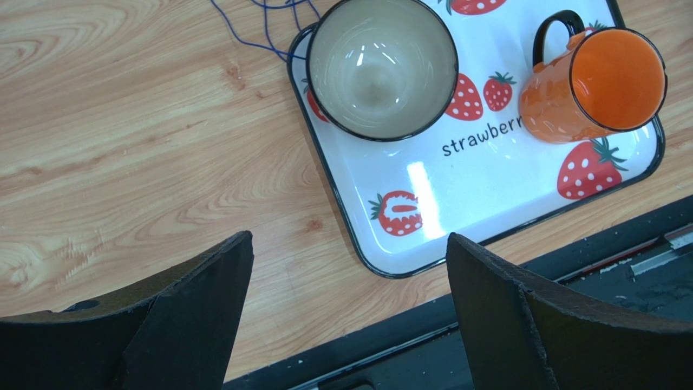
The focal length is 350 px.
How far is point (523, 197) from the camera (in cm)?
37.2
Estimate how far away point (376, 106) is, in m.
0.35
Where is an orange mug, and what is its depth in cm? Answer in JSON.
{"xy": [593, 95], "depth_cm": 35.8}
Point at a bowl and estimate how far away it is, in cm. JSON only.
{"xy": [381, 61], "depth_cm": 34.6}
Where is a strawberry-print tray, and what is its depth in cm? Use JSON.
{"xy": [472, 180], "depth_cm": 36.8}
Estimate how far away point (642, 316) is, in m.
0.07
